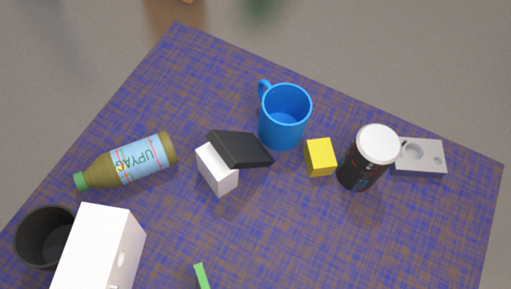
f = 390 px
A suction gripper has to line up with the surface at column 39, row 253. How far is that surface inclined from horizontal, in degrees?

82°

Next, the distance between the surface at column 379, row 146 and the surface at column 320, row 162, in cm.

10.7 cm

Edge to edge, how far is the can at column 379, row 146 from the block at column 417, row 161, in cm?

2.9 cm

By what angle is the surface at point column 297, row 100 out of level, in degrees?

90°

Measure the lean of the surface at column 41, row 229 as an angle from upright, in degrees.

6°

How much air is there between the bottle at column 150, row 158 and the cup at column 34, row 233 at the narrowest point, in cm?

3.8 cm

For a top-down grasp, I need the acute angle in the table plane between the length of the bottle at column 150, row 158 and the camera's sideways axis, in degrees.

26°

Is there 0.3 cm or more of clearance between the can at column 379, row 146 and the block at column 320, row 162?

Yes

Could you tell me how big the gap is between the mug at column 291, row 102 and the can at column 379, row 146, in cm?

7.5 cm

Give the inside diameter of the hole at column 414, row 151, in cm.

3.1 cm

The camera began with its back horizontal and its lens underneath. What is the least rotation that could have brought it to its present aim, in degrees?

27°

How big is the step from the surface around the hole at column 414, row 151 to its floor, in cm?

1.2 cm

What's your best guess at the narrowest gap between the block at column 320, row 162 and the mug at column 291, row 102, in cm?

1.3 cm

